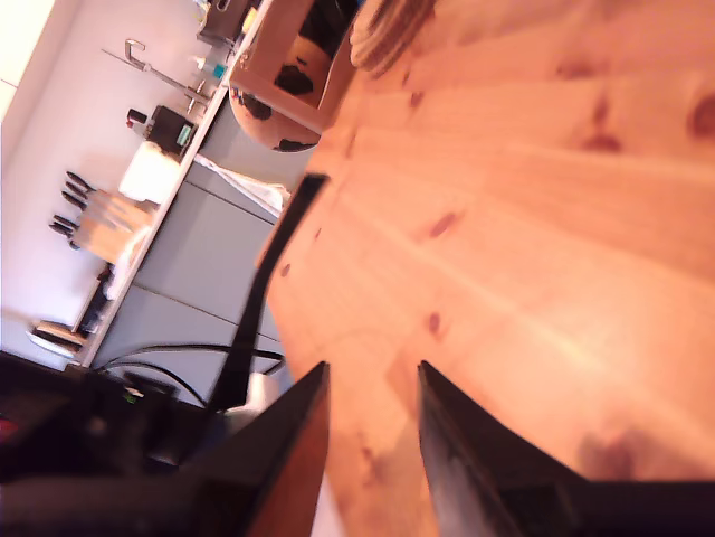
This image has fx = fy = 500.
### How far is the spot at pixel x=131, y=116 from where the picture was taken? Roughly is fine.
Depth: 221 cm.

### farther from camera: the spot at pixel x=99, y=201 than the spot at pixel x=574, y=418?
yep

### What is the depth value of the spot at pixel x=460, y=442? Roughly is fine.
Roughly 9 cm.

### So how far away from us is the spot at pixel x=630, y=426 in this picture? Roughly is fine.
Roughly 20 cm.

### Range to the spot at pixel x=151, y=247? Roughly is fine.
204 cm.

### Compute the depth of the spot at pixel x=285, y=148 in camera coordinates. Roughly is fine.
Somewhere near 118 cm.

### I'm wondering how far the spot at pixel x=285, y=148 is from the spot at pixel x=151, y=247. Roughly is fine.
Somewhere around 110 cm.

